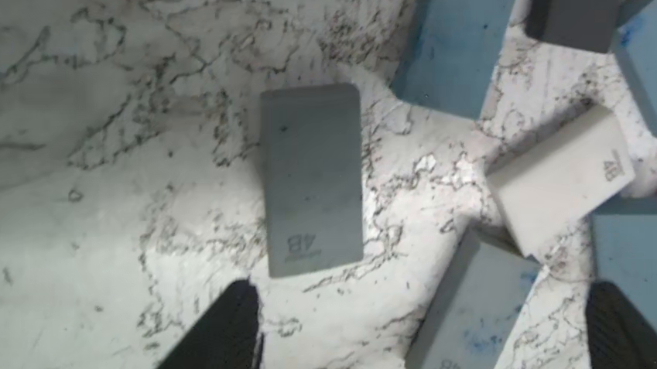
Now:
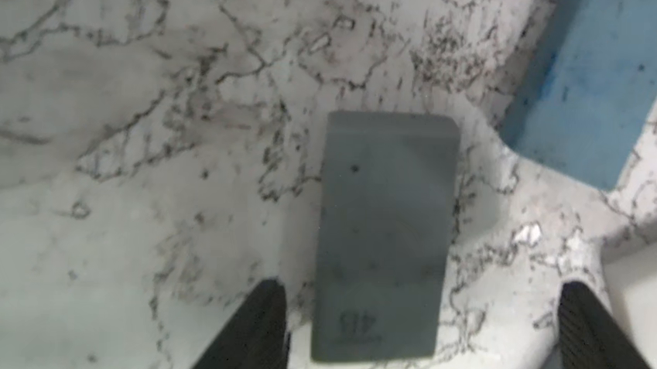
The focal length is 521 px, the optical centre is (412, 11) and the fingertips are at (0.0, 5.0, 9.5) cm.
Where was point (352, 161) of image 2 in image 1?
[281, 125]
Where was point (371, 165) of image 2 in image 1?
[296, 126]
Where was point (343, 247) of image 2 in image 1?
[282, 189]
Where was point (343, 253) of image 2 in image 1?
[283, 193]
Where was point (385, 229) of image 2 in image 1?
[312, 170]
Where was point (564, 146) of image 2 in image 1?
[437, 91]
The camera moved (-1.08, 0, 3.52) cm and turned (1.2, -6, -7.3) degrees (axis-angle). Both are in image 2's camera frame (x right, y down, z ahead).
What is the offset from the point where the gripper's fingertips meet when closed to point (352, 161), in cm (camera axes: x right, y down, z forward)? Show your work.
Same point in image 1: (281, 125)
Lens distortion: small
With the camera's turn undone = (281, 125) rotated by (-1.2, 6, 7.3) degrees = (323, 120)
Shift in y = 120 − 161 = -41 px
Pixels from centre = 120 − 11 = 109 px
Depth = (focal length × move down − pixels from centre × move ahead) / shift = (521 × 0 − 109 × 3.52) / (-41) = (0 − 383.68) / (-41) = -383.68 / (-41) = 9.4 cm
Right of the camera ≈ -1.1 cm
Down from the camera ≈ 2.5 cm
From the fingertips = (right, down, depth) − fingertips = (-1.1, 2.5, 9.4) − (0.0, 5.0, 9.5) = (-1.1, -2.5, -0.1) cm
Would the fingertips close on that exact spot? no
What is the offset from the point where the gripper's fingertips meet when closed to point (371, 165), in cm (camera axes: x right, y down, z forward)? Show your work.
Same point in image 1: (296, 126)
Lens distortion: small
With the camera's turn undone = (296, 126) rotated by (-1.2, 6, 7.3) degrees = (338, 123)
Shift in y = 123 − 165 = -42 px
Pixels from centre = 123 − 11 = 112 px
Depth = (focal length × move down − pixels from centre × move ahead) / shift = (521 × 0 − 112 × 3.52) / (-42) = (0 − 394.24) / (-42) = -394.24 / (-42) = 9.4 cm
Right of the camera ≈ -0.7 cm
Down from the camera ≈ 2.6 cm
From the fingertips = (right, down, depth) − fingertips = (-0.7, 2.6, 9.4) − (0.0, 5.0, 9.5) = (-0.7, -2.4, -0.1) cm
Would the fingertips close on that exact spot? no
